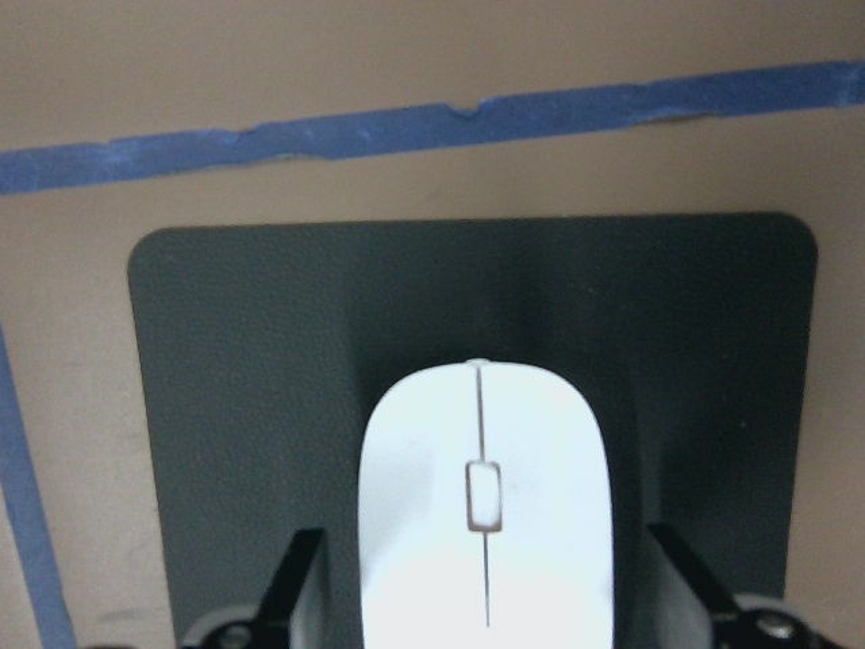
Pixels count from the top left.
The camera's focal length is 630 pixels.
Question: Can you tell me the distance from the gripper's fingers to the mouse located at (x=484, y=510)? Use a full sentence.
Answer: Right now, the mouse located at (x=484, y=510) is 2.6 centimeters from the gripper tips.

